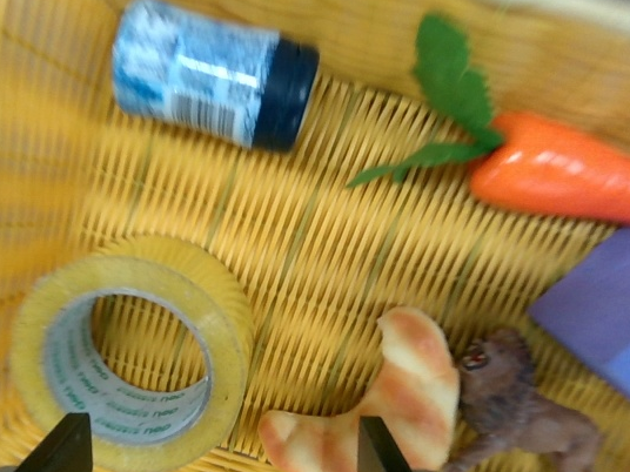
**Question:** What's the sideways correction so the jaws line up with the tape at (129, 352)? Round it.
**Answer:** Left by 6 centimetres

**Question:** Teleop check — nudging the hand 20 centimetres forward, would it still be short of the tape at (129, 352)? Yes or no?
**Answer:** No

